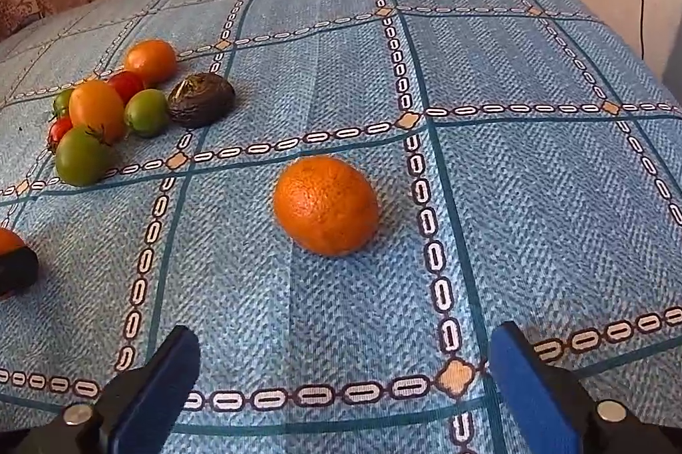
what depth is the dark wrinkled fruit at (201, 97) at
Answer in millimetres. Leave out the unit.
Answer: 217
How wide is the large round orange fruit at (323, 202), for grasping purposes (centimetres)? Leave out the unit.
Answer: 4.0
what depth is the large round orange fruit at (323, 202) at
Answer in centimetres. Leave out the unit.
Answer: 13.9
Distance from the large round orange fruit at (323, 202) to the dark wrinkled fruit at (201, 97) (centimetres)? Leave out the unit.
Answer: 12.5
